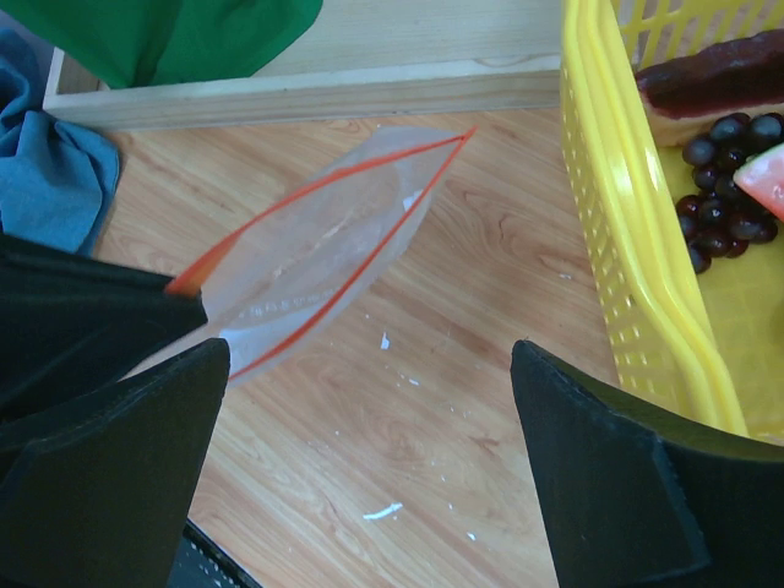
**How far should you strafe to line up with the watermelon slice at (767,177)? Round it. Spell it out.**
right: twenty-four centimetres

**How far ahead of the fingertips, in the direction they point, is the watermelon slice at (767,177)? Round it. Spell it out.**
sixteen centimetres

